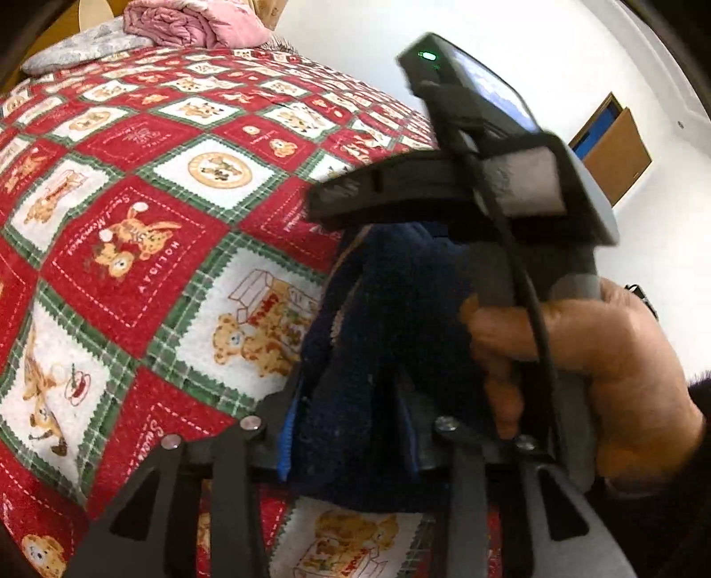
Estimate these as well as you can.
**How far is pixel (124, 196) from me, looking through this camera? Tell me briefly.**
Pixel (124, 196) sits about 0.121m away.

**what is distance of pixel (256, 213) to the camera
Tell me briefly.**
Roughly 0.168m from the viewpoint.

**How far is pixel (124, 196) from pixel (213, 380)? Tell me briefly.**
Around 0.134m, point to point.

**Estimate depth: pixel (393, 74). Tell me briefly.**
It's about 1.446m away.

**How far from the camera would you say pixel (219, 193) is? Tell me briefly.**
The depth is 0.161m.

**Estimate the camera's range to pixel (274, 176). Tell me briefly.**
Around 0.202m.

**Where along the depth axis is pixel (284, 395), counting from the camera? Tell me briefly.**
That's 0.094m.

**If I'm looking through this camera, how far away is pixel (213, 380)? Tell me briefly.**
It's roughly 0.105m from the lens.

